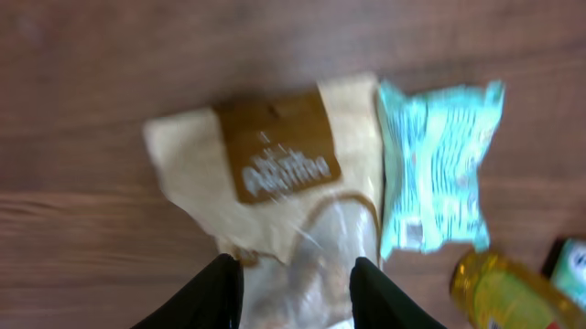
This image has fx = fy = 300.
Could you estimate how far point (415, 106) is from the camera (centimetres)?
18.0 cm
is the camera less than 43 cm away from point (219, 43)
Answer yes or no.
Yes
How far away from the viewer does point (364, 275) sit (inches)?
3.1 in
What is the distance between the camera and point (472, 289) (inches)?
8.8 in
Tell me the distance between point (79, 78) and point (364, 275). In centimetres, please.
21.6 cm
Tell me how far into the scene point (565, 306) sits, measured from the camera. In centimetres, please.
17.9 cm
